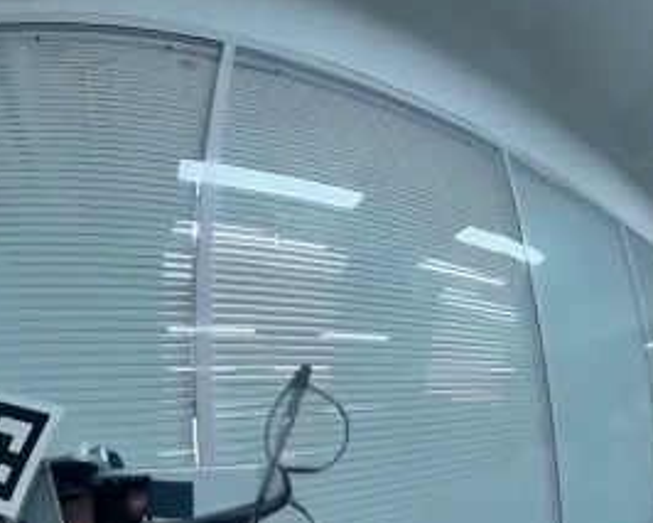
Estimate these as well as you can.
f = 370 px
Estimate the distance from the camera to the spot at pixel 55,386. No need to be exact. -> 600 millimeters.
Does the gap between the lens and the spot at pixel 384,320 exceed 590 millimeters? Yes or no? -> Yes.
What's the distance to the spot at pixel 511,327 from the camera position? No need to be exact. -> 1115 millimeters.
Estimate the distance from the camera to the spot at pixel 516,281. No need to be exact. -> 1219 millimeters.
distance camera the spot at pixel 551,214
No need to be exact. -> 1520 millimeters.
